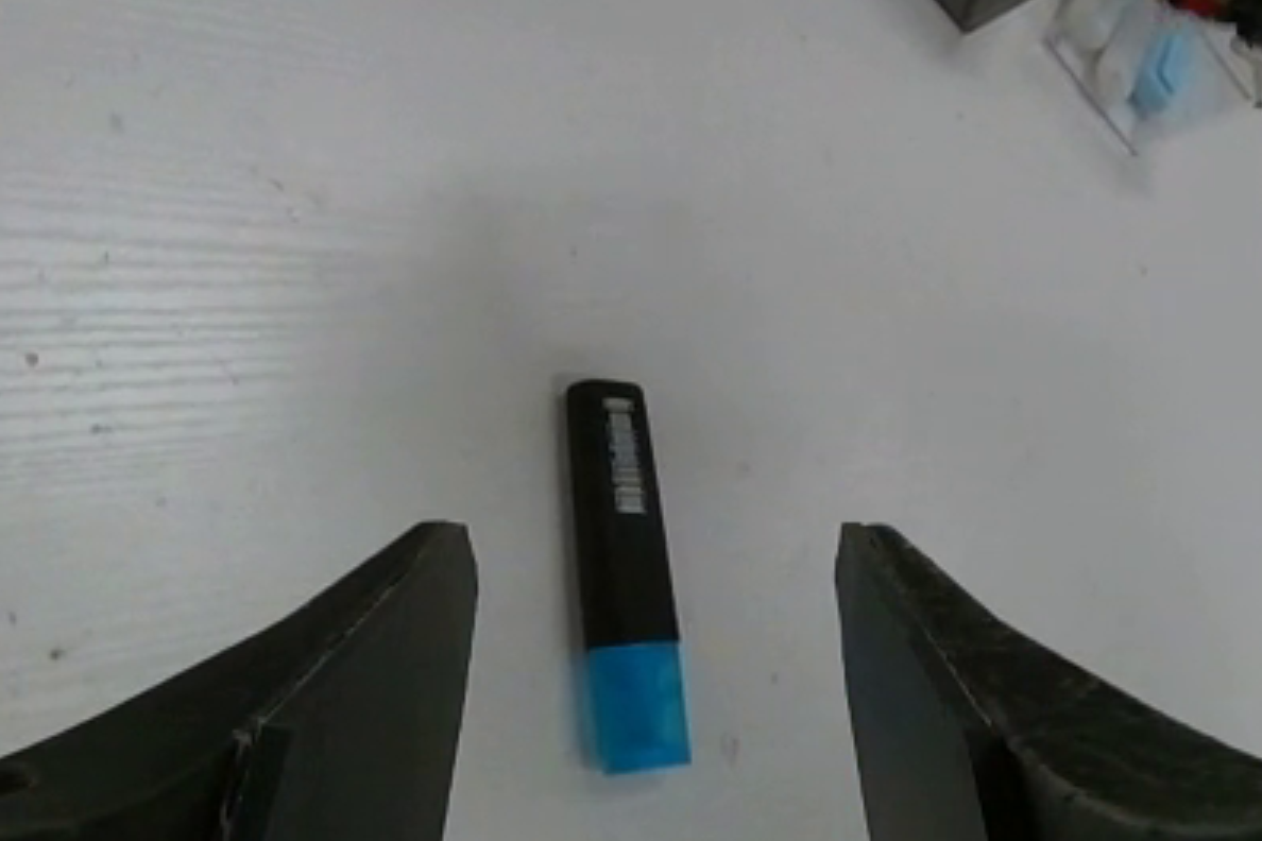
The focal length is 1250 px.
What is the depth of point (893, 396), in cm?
43.2
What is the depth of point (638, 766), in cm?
31.8
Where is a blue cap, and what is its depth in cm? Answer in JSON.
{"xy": [632, 680], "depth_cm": 32.0}
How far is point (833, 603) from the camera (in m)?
0.389
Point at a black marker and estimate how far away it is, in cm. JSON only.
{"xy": [616, 504], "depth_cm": 33.2}
